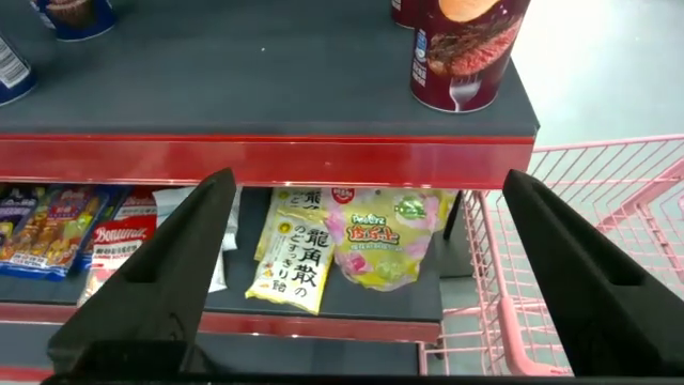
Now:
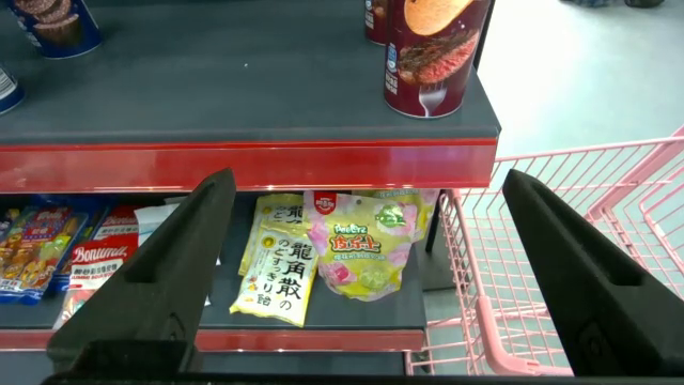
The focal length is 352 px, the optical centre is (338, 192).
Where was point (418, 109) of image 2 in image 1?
[448, 103]
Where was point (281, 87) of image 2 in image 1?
[299, 74]
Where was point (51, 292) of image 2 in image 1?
[75, 269]
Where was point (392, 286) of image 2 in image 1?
[409, 277]
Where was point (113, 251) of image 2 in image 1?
[133, 232]
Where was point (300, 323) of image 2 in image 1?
[315, 310]
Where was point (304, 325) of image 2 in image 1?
[318, 312]
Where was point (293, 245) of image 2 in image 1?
[309, 231]
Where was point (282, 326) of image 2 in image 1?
[297, 313]
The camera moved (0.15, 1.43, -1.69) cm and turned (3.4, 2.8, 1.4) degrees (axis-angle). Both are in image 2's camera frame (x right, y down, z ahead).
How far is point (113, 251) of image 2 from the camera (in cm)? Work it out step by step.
Same point in image 1: (133, 232)
Lens distortion: small
Without the rotation = (133, 232) rotated by (-3.4, -2.8, -1.4) degrees = (109, 260)
Disparity in y = 260 - 251 = 9 px, too small to triangulate
Depth: about 64.5 cm
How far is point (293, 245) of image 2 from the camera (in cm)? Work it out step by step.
Same point in image 1: (309, 231)
Lens distortion: small
Without the rotation = (309, 231) rotated by (-3.4, -2.8, -1.4) degrees = (293, 253)
Disparity in y = 253 - 245 = 8 px, too small to triangulate
Depth: about 66.0 cm
